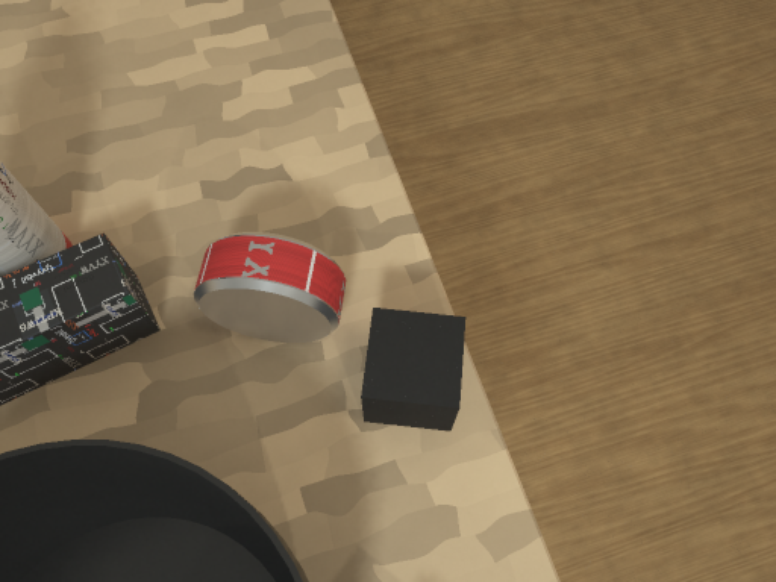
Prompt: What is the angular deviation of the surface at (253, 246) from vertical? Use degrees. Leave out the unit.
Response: 84

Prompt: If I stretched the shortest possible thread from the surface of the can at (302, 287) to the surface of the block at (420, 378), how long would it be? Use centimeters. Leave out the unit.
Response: 1.9

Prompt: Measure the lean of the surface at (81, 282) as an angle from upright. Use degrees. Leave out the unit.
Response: 90

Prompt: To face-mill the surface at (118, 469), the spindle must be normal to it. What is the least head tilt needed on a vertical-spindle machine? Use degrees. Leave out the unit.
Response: 84

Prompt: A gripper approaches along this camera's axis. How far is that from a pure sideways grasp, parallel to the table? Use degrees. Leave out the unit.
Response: 65

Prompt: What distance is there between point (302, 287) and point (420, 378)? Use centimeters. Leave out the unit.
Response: 8.0

